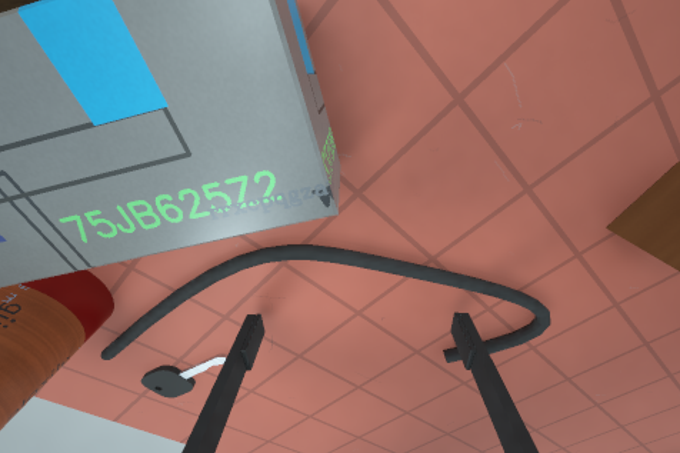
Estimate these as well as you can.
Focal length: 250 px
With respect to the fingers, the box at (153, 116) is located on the left.
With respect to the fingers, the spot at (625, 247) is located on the right.
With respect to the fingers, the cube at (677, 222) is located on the right.
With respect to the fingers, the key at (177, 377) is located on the left.
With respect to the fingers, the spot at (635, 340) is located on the right.
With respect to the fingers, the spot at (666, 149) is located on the right.
